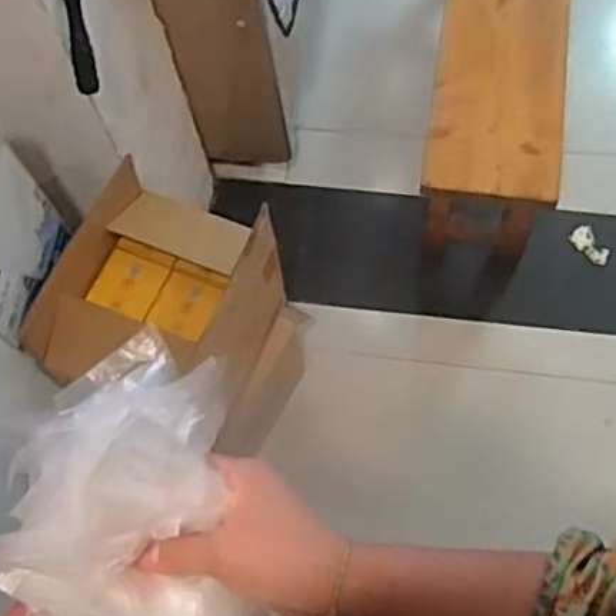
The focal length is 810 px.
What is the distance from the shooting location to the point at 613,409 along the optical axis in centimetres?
162.4

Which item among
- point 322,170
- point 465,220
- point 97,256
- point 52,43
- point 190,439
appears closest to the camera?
point 190,439

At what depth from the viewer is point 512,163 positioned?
1.35 m

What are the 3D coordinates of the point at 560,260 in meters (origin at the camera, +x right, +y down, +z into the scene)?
(0.552, -0.104, 1.753)

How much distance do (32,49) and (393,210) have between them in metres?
0.98

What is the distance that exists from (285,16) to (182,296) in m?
0.46

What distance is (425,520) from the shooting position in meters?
1.66

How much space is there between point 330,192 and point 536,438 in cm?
70.8

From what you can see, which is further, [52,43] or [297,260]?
[297,260]

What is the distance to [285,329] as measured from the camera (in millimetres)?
1438

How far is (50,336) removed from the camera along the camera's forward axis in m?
1.14

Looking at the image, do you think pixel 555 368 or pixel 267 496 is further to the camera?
pixel 555 368

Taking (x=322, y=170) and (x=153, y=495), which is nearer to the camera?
(x=153, y=495)

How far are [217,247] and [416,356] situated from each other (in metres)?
0.58

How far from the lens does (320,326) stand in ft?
5.51

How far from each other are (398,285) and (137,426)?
150.6cm

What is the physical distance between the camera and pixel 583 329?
5.639 ft

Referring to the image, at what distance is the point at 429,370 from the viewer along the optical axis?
5.578 ft

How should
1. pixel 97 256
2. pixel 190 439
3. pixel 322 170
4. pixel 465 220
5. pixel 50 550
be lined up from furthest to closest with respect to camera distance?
pixel 322 170, pixel 465 220, pixel 97 256, pixel 190 439, pixel 50 550

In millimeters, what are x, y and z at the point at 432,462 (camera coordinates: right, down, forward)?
(257, 315, 1678)

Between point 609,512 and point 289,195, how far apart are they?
95.6cm

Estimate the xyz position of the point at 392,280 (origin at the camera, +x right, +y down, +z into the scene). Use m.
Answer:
(0.200, -0.066, 1.900)

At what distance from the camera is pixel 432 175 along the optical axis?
1348mm
